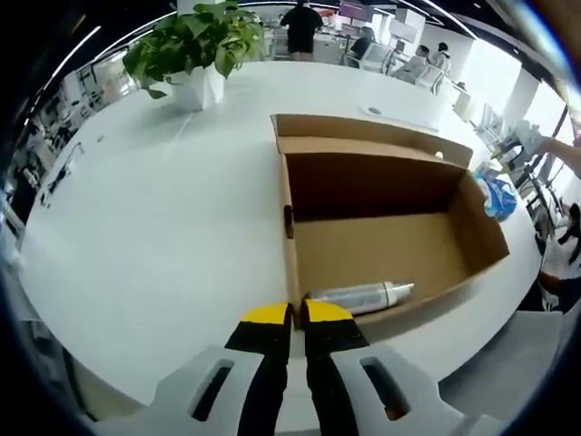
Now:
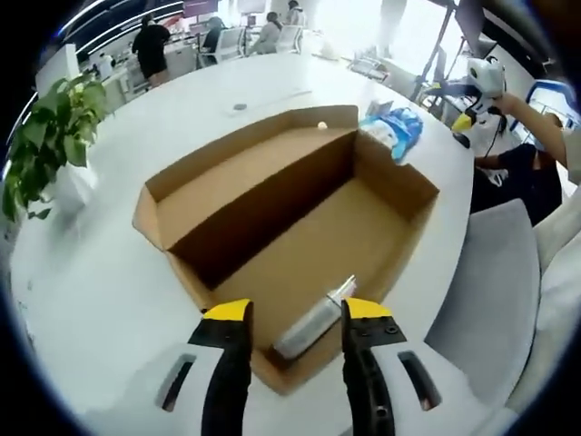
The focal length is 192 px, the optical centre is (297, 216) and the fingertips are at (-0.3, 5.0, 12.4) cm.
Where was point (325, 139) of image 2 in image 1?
[439, 160]
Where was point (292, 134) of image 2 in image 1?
[412, 149]
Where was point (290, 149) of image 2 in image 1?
[408, 153]
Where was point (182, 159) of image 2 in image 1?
[320, 116]
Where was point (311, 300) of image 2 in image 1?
[368, 279]
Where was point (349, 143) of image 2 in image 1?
[455, 175]
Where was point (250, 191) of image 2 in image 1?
[369, 155]
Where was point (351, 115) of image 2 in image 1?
[465, 157]
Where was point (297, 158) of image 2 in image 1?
[414, 158]
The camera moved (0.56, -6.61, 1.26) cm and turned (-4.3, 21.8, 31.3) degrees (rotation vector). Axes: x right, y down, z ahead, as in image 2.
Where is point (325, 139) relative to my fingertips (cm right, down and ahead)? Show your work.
Match in image 1: (439, 160)
Lens distortion: too large to triangulate
Estimated depth: about 23.7 cm
Right of the camera: about 3.7 cm
Down from the camera: about -10.1 cm
From the fingertips = (right, down, depth) - fingertips = (3.7, -10.1, 23.7) - (-0.3, 5.0, 12.4) = (4.0, -15.1, 11.3) cm
Between the fingers? no
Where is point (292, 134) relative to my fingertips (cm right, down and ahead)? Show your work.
Match in image 1: (412, 149)
Lens distortion: too large to triangulate
Estimated depth: about 31.2 cm
Right of the camera: about -0.8 cm
Down from the camera: about -14.1 cm
From the fingertips = (right, down, depth) - fingertips = (-0.8, -14.1, 31.2) - (-0.3, 5.0, 12.4) = (-0.5, -19.1, 18.8) cm
Between the fingers? no
